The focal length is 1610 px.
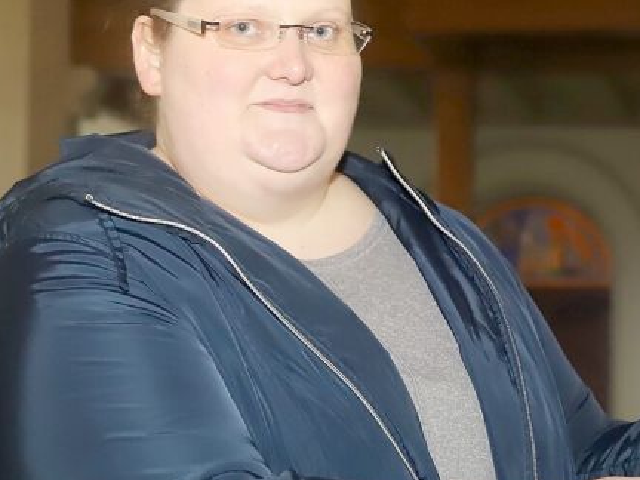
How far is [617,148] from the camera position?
14256mm

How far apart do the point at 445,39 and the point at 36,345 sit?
24.3 feet

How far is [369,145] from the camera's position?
13.6 m

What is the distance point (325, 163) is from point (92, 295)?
0.34m

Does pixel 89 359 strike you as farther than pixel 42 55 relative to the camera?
No

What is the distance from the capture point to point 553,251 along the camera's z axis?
14292 mm

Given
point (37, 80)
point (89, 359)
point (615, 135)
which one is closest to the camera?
point (89, 359)

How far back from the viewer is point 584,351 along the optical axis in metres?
14.7

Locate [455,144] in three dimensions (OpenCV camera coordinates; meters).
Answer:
(0.76, -0.53, 8.98)

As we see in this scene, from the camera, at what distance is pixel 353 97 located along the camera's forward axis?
5.22 feet

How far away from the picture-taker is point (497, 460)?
1.58 m

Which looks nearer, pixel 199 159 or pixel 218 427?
pixel 218 427

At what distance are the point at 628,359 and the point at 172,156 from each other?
12813 mm

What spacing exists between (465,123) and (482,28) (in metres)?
0.93

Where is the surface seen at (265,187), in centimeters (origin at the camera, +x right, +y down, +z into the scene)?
(-5, -5, 157)

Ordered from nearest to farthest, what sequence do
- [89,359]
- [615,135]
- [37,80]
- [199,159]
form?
[89,359]
[199,159]
[37,80]
[615,135]

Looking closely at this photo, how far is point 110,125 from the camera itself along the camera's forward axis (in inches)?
529

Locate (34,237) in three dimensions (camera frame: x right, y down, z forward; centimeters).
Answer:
(-24, 0, 139)

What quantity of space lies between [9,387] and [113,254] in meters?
0.14

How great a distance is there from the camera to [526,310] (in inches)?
70.5

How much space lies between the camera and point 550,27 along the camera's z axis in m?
8.24

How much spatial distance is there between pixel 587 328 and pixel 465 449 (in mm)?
13207

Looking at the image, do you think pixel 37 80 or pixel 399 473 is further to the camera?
pixel 37 80
